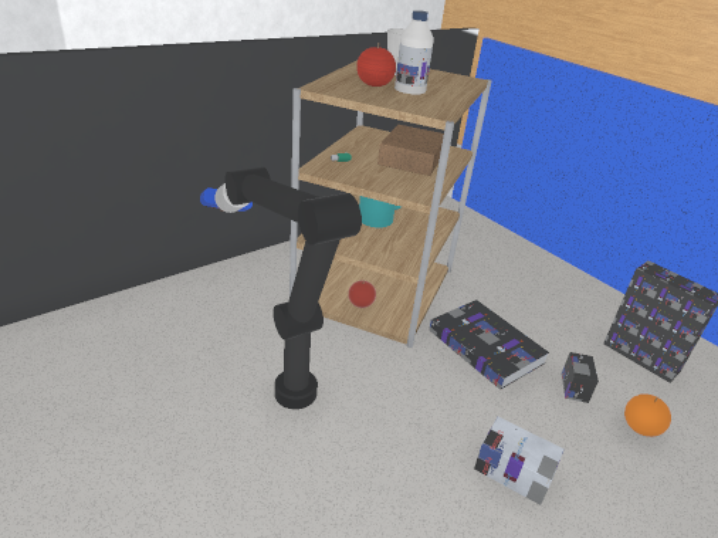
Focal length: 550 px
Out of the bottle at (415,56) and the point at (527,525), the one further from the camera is the bottle at (415,56).
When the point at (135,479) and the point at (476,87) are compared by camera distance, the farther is the point at (476,87).
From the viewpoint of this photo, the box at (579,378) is 1.100 m away.
